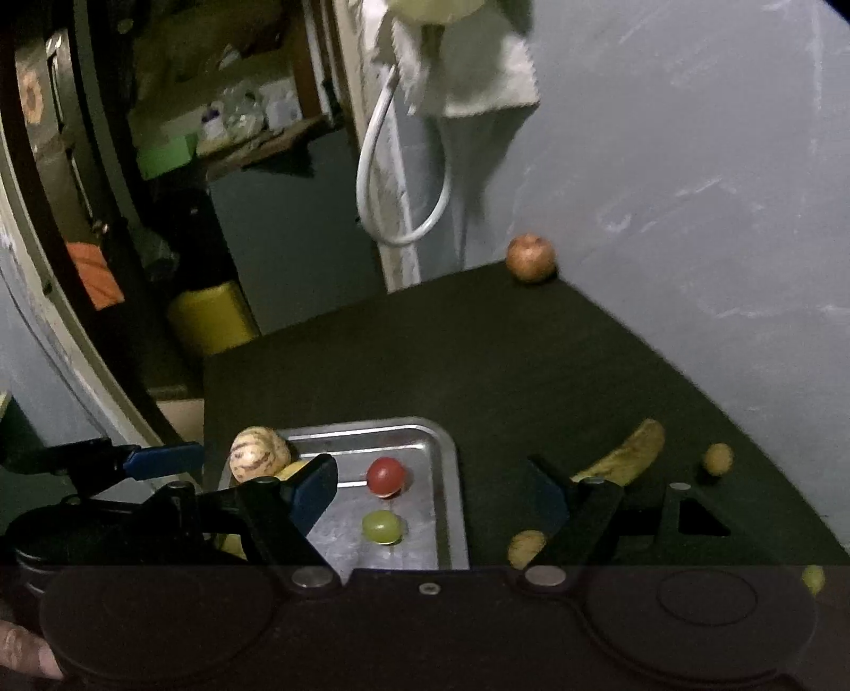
The round reddish fruit is approximately 6.7 cm in width.
